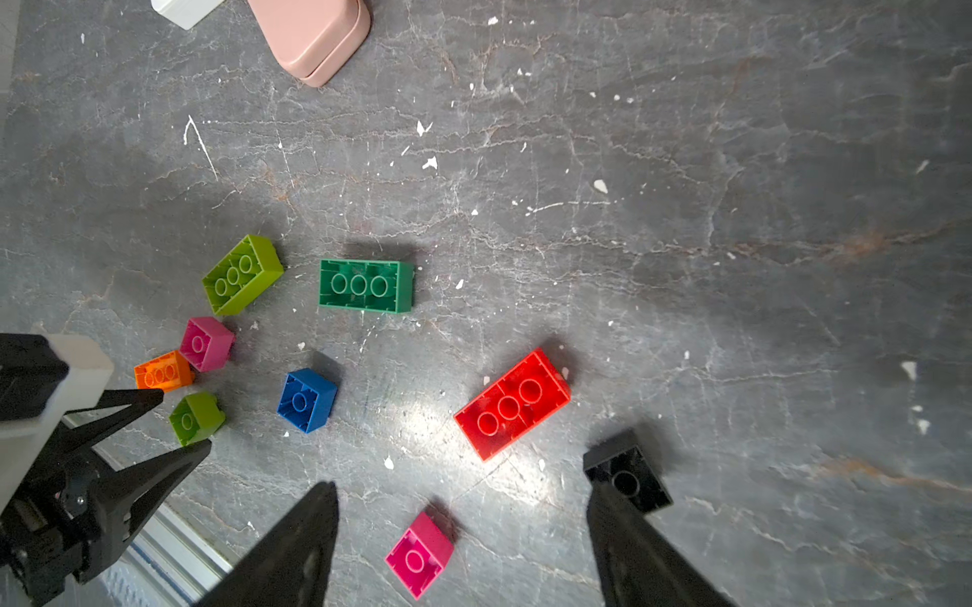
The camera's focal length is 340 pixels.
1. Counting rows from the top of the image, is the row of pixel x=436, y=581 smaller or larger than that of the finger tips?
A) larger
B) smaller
A)
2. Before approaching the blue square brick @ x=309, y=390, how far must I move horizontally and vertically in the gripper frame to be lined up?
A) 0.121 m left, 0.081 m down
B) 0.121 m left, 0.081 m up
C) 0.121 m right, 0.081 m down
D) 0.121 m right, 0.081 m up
A)
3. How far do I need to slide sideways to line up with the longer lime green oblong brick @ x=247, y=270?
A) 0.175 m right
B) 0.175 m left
B)
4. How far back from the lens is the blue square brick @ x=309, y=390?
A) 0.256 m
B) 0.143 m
A)
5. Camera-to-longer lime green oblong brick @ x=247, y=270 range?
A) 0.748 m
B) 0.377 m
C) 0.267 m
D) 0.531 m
C)
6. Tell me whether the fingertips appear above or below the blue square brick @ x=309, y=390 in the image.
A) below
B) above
A)
